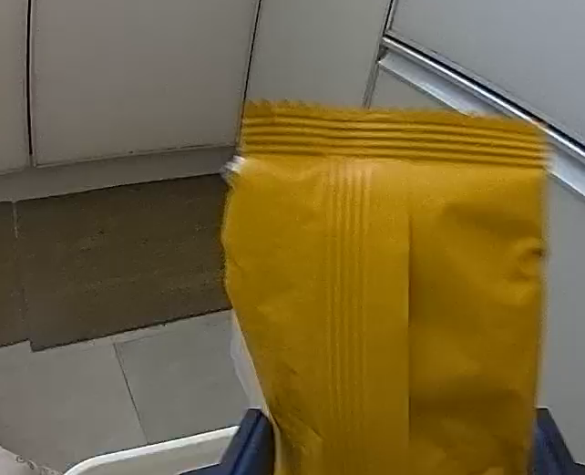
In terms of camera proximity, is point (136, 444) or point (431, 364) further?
point (136, 444)

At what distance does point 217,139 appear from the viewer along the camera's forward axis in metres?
1.06

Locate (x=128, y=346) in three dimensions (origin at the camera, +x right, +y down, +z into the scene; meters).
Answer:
(-0.225, 0.141, 0.727)

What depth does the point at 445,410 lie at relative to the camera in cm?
9.4

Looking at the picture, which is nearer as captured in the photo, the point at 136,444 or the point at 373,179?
the point at 373,179

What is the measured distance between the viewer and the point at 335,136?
103mm

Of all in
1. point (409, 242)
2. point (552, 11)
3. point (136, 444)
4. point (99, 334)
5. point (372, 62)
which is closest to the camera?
point (409, 242)

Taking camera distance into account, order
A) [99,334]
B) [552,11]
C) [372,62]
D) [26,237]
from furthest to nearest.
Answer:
[26,237] > [99,334] > [372,62] > [552,11]

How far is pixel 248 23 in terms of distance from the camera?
0.95 metres

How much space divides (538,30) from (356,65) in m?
0.29

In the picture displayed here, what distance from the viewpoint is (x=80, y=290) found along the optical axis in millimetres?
800

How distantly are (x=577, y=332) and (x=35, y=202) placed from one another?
0.92 m

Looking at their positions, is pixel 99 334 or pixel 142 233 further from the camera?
pixel 142 233

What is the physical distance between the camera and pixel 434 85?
573 mm

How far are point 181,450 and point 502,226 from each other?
0.27 metres

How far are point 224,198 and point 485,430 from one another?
994 millimetres

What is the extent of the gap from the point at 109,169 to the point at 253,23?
0.37m

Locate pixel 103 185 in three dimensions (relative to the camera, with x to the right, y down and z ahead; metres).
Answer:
(-0.361, -0.101, 1.024)

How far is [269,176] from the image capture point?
0.10 m

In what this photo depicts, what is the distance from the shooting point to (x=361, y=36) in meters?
0.68

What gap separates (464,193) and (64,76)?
0.91 m

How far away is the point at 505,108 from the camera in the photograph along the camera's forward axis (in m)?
0.48

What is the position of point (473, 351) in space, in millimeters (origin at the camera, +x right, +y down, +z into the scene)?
(31, 20, 92)
